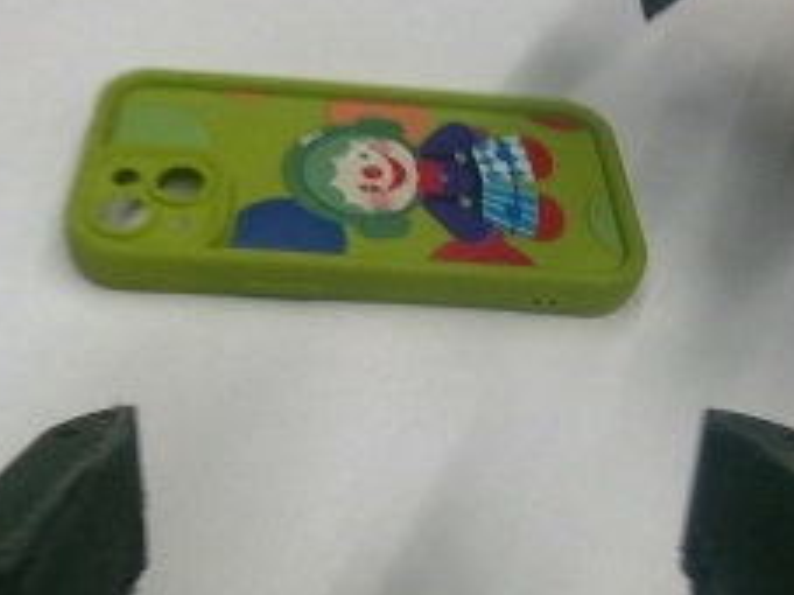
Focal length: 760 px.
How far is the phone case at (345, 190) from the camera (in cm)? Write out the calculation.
Physical size ≈ 15.1 cm
Edges: (77, 176), (632, 207)
Apparent size = √((632 - 77)² + (207 - 176)²) = 556 px
Depth = focal length · physical size / apparent size = 760 · 15.1 / 556 = 20.6 cm
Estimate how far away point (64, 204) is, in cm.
20.8
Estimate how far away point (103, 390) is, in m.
0.178
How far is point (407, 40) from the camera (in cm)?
26.4
